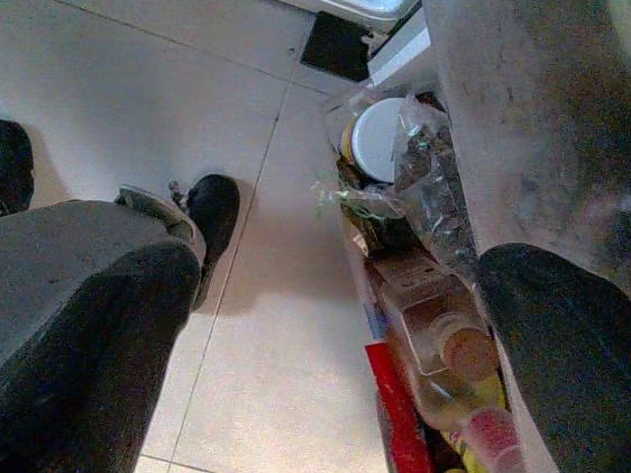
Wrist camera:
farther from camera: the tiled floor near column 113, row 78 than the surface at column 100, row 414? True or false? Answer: True
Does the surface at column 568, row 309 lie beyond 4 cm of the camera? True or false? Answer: True
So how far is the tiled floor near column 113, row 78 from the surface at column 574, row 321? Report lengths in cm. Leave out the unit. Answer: 62.6
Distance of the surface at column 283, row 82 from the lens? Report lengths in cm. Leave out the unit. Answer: 59.6
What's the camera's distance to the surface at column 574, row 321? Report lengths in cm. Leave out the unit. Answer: 7.1
